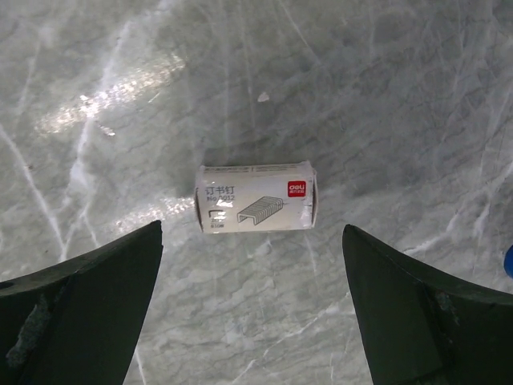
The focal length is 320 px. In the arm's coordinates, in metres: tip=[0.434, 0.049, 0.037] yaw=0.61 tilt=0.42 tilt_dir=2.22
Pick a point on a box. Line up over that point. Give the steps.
Box: pixel (243, 198)
Spot straight below the gripper: (251, 223)
Offset right in the picture ~ -0.003 m
Offset up in the picture ~ 0.014 m
Picture right, in the arm's axes = (cos(yaw), sin(yaw)) = (cos(0.61), sin(0.61)) = (0.820, 0.573)
Picture up, in the arm's axes = (-sin(yaw), cos(yaw)) = (-0.573, 0.820)
Move = offset right * picture right + offset up * picture up = -0.003 * (0.820, 0.573) + 0.014 * (-0.573, 0.820) = (-0.010, 0.010) m
New position = tip + move = (0.434, 0.049) + (-0.010, 0.010) = (0.424, 0.059) m
Distance to move = sqrt((-0.010)**2 + 0.010**2) = 0.014 m
Already lined up (within 0.02 m)? 0.014 < 0.02, so yes
